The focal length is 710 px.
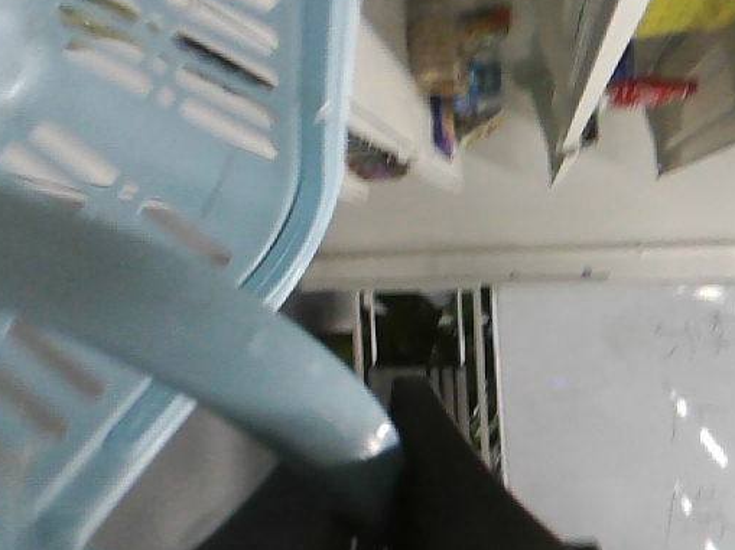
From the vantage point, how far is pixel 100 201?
0.317 m

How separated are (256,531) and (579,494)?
200.5 cm

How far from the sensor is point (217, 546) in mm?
72

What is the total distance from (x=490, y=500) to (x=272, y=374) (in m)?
0.029

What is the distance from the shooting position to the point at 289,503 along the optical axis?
8.1 centimetres

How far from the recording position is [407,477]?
0.094 meters

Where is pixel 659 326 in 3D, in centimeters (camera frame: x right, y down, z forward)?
(74.8, 13.4, 183.9)

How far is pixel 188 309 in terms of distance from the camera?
0.083 metres

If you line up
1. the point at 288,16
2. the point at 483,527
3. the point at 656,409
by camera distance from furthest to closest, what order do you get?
1. the point at 656,409
2. the point at 288,16
3. the point at 483,527

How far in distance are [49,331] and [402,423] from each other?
0.156 ft

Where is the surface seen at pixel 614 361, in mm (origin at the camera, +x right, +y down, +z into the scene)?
(641, 226, 1866)

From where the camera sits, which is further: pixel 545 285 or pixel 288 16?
pixel 545 285

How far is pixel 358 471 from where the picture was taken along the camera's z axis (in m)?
0.094

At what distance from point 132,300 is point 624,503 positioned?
2028mm

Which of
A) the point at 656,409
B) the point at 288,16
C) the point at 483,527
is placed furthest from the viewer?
the point at 656,409

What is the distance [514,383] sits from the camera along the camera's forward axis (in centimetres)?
193.3

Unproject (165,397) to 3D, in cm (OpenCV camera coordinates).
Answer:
(-7.1, 4.3, 25.2)

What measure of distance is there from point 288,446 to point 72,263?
33mm

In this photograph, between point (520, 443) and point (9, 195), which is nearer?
point (9, 195)

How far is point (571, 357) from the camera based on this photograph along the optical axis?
1891 millimetres

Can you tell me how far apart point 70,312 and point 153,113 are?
26.4 cm

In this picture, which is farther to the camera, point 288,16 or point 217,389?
point 288,16

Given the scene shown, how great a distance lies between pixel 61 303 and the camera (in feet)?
0.270
